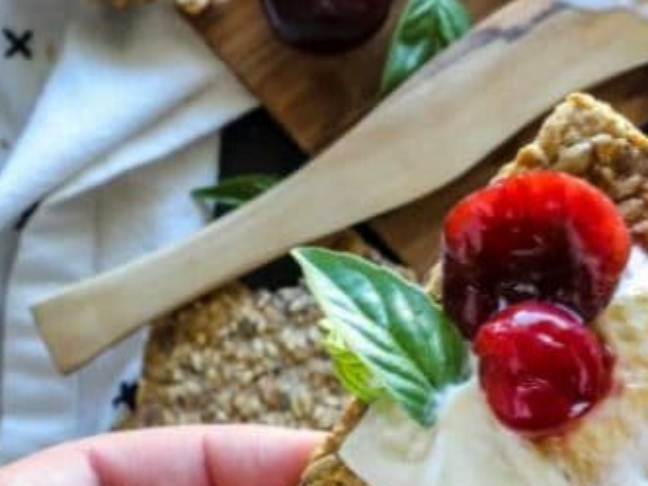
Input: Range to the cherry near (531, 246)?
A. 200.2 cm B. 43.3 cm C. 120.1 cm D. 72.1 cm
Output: B
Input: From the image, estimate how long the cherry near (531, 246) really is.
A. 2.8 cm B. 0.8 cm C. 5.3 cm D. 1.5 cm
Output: A
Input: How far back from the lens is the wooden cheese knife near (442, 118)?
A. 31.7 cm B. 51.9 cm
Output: B
